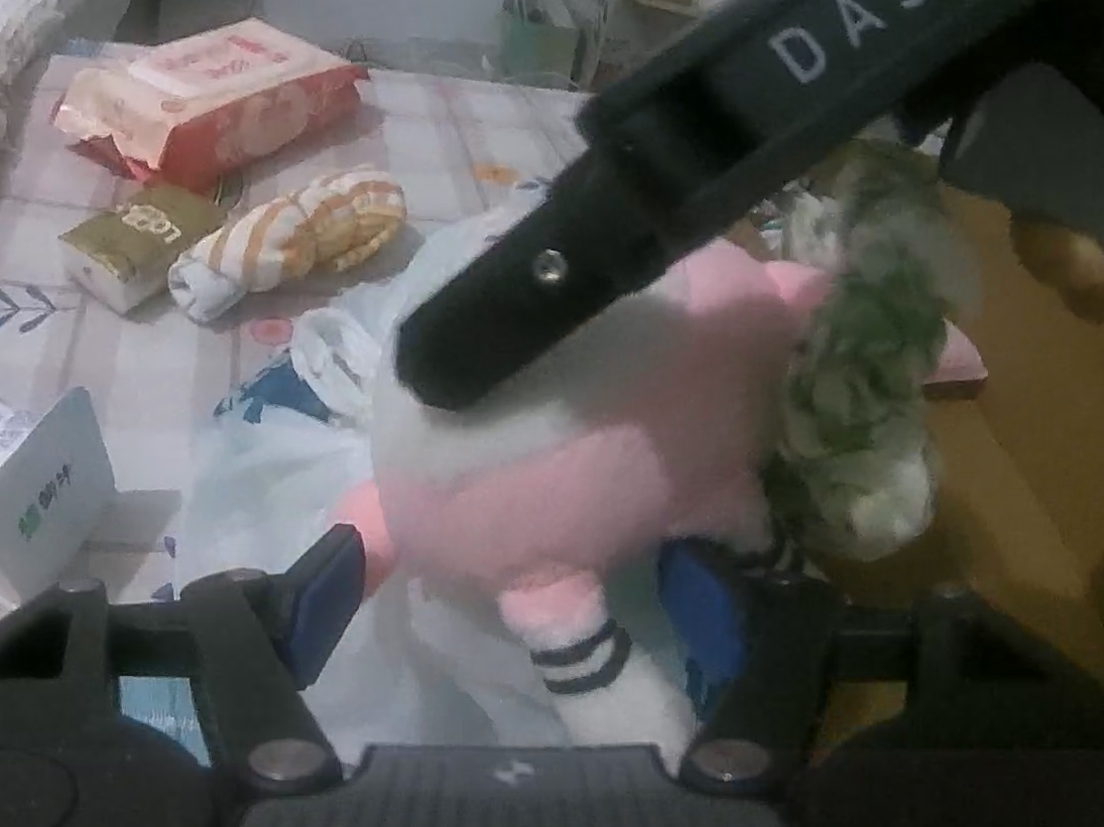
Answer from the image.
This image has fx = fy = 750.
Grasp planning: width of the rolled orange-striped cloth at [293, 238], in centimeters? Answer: 4.1 centimeters
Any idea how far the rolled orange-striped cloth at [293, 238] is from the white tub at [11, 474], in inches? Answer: 7.1 inches
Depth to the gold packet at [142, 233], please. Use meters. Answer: 0.326 meters
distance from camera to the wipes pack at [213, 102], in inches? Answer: 15.4 inches
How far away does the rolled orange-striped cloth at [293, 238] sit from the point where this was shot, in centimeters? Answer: 33.9 centimeters
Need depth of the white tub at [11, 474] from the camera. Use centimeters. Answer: 19.3 centimeters
